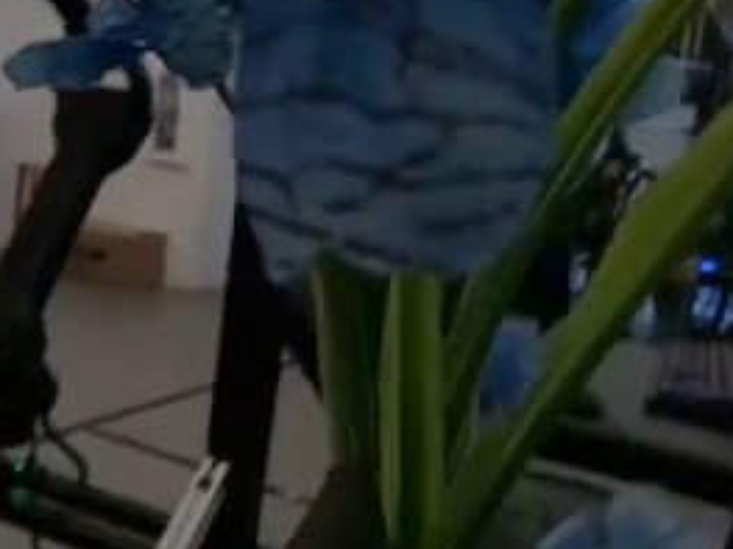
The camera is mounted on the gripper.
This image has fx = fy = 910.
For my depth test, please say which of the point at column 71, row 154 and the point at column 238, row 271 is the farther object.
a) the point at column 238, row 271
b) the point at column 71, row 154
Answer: b
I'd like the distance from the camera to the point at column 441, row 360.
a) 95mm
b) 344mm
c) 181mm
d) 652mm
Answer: a
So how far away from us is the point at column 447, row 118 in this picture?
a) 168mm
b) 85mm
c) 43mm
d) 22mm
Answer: b
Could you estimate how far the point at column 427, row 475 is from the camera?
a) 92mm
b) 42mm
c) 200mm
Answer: a
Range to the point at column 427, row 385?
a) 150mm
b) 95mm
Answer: b
